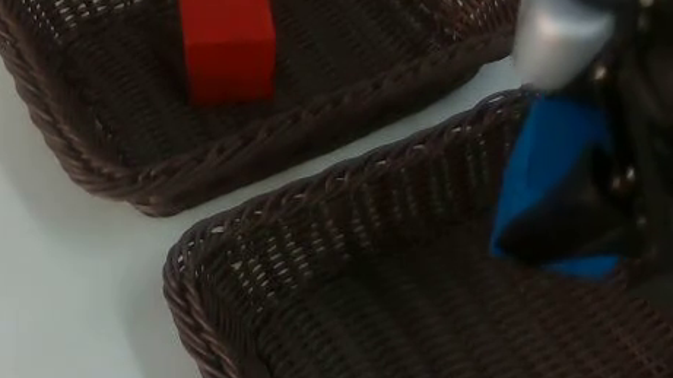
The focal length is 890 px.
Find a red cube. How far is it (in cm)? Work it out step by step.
Location: (228, 38)
Edge pixels: (183, 42), (274, 32)
Size in pixels = sqrt((274 - 183)^2 + (42 - 32)^2) = 92 px
True size ≈ 4.9 cm
Depth = focal length * true size / size in pixels = 890 * 4.9 / 92 = 47.4 cm
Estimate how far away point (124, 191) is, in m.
0.43
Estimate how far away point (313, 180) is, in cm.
44.2
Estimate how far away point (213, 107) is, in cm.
52.5
